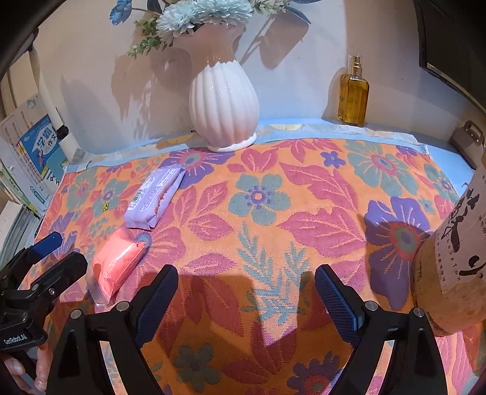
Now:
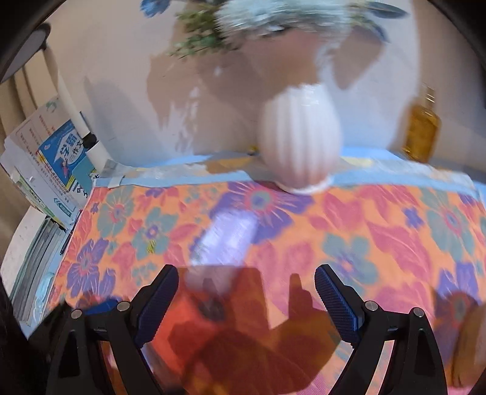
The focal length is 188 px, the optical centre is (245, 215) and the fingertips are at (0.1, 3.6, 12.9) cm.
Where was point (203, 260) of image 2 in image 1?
[138, 199]
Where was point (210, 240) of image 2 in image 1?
[145, 185]
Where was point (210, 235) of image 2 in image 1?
[145, 183]
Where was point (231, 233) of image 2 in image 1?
[161, 178]
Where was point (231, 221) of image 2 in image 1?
[162, 171]
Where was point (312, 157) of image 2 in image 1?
[229, 119]
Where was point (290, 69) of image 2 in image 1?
[207, 53]
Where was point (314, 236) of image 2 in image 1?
[230, 177]
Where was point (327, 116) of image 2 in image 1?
[240, 84]
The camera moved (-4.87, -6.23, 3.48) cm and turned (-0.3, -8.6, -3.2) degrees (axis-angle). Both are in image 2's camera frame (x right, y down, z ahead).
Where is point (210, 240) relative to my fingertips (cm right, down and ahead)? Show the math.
Same point in image 1: (145, 185)
Lens distortion: too large to triangulate
Depth ~ 16.9 cm
Right of the camera = (x - centre x) * depth / focal length = (210 - 245) * 16.9 / 188 = -3.1 cm
Down from the camera = (y - centre y) * depth / focal length = (240 - 215) * 16.9 / 188 = 2.2 cm
Offset = (right, down, depth) - fingertips = (-3.1, 2.2, 16.9) - (0.1, 3.6, 12.9) = (-3.2, -1.4, 4.0) cm
Is that point where the fingertips would close? no
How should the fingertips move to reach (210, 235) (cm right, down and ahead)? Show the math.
Same point in image 1: (145, 183)
Lens distortion: too large to triangulate
Depth ~ 17.2 cm
Right of the camera = (x - centre x) * depth / focal length = (210 - 245) * 17.2 / 188 = -3.2 cm
Down from the camera = (y - centre y) * depth / focal length = (235 - 215) * 17.2 / 188 = 1.8 cm
Offset = (right, down, depth) - fingertips = (-3.2, 1.8, 17.2) - (0.1, 3.6, 12.9) = (-3.3, -1.8, 4.3) cm
Is that point where the fingertips would close? no
